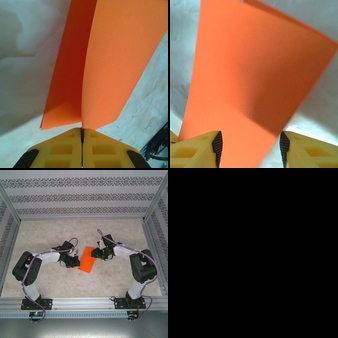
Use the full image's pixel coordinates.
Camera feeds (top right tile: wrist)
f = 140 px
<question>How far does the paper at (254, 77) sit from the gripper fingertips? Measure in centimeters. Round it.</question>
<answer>5</answer>
